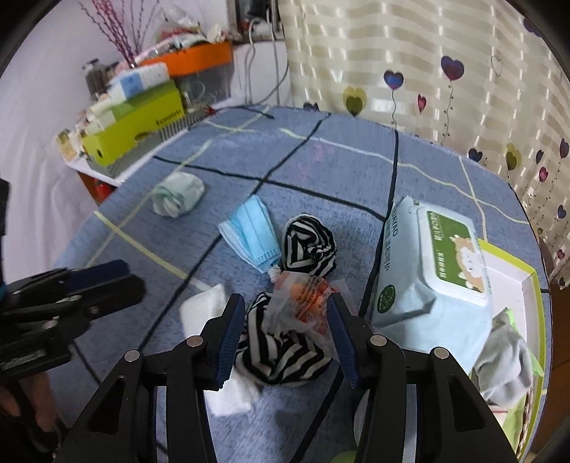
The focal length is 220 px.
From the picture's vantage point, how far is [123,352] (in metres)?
0.152

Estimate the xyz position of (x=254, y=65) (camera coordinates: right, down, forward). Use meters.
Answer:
(-0.094, -0.557, 0.520)

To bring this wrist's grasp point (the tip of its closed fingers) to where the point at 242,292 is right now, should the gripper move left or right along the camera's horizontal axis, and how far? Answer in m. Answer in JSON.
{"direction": "left", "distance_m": 0.040}

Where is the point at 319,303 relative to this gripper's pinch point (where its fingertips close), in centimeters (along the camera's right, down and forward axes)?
(2.4, 0.6, 1.8)

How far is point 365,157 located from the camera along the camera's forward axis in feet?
1.079

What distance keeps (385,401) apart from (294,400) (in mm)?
119

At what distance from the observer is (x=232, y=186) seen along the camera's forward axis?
28.6 cm

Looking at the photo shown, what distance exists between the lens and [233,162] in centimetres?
32.5

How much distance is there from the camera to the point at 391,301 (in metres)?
0.147

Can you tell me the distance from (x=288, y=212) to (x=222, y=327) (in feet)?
0.605

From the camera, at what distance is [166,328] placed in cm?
17.1

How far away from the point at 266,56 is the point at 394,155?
0.500m

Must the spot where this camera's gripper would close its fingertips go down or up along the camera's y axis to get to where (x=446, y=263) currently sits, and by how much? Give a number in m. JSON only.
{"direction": "up", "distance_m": 0.022}

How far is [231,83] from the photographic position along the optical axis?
591mm

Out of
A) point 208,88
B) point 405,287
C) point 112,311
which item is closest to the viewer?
point 112,311

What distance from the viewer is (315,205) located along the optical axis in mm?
256

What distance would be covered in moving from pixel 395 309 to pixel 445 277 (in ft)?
0.139

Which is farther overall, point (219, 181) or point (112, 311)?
point (219, 181)

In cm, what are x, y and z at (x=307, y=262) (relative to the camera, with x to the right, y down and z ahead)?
(2.0, 1.8, 18.8)

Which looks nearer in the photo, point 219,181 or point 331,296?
point 331,296

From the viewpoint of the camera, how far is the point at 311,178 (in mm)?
290

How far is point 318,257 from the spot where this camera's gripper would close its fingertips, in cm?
6.9

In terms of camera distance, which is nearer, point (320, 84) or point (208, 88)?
point (320, 84)

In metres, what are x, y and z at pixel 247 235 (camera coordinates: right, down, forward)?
(-0.034, -0.006, 0.201)

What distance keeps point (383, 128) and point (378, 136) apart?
0.180 feet

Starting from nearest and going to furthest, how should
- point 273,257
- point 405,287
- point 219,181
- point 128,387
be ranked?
point 128,387 → point 405,287 → point 273,257 → point 219,181

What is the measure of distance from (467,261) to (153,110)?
65.9cm
